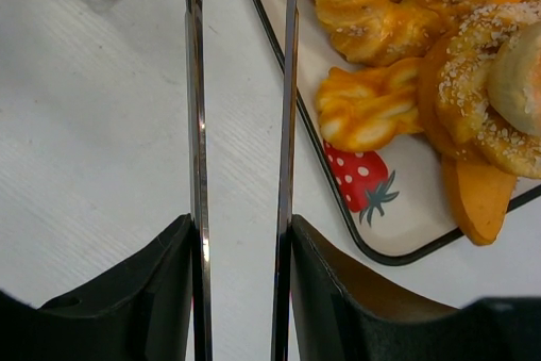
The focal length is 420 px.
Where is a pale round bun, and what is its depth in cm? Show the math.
Position in the image: (533, 72)
Edge pixels: (531, 25), (531, 134)
Apparent span = 134 − 25 = 109 px
Real span ≈ 5.7 cm
Distance = focal length × real span ÷ apparent span = 420 × 5.7 ÷ 109 = 22.0 cm
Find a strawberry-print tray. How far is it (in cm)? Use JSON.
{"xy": [389, 193], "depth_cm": 37.1}
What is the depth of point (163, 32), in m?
0.349
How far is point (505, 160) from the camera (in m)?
0.250
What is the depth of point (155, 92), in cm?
34.6
